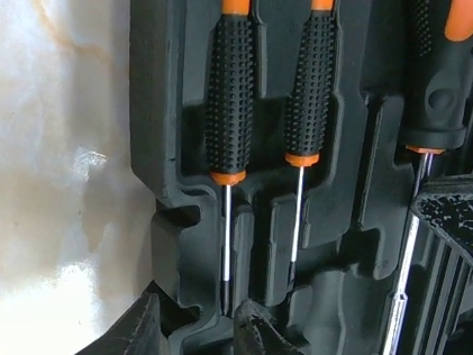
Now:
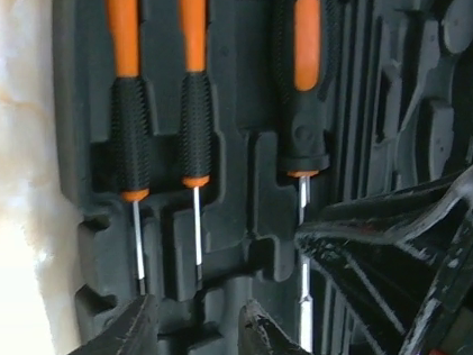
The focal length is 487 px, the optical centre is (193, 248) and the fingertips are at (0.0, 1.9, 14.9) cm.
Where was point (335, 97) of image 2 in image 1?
out of view
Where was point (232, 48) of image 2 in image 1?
out of view
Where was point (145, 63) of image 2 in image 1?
out of view
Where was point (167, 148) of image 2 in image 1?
[268, 115]
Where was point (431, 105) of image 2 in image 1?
out of view
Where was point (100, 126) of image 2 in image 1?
[195, 84]
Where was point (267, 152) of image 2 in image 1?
[390, 122]
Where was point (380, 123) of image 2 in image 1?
out of view
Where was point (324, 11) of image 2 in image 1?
out of view
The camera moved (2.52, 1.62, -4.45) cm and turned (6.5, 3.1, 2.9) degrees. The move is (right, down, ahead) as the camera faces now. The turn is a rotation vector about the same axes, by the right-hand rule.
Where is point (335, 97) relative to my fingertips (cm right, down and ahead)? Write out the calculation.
Match in image 1: out of view, so can't triangulate
Depth by eye ≈ 23.7 cm
Right of the camera = (x − centre x) × depth ÷ focal length = (335 − 193) × 23.7 ÷ 487 = 6.9 cm
Down from the camera = (y − centre y) × depth ÷ focal length = (97 − 248) × 23.7 ÷ 487 = -7.3 cm
From the fingertips = (right, down, depth) − fingertips = (6.9, -7.3, 23.7) − (0.0, 1.9, 14.9) = (6.9, -9.2, 8.8) cm
Between the fingers? no
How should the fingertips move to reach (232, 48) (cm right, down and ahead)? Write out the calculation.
Match in image 1: out of view, so can't triangulate
Depth by eye ≈ 19.8 cm
Right of the camera = (x − centre x) × depth ÷ focal length = (232 − 193) × 19.8 ÷ 487 = 1.6 cm
Down from the camera = (y − centre y) × depth ÷ focal length = (48 − 248) × 19.8 ÷ 487 = -8.1 cm
From the fingertips = (right, down, depth) − fingertips = (1.6, -8.1, 19.8) − (0.0, 1.9, 14.9) = (1.6, -10.0, 4.9) cm
Between the fingers? no
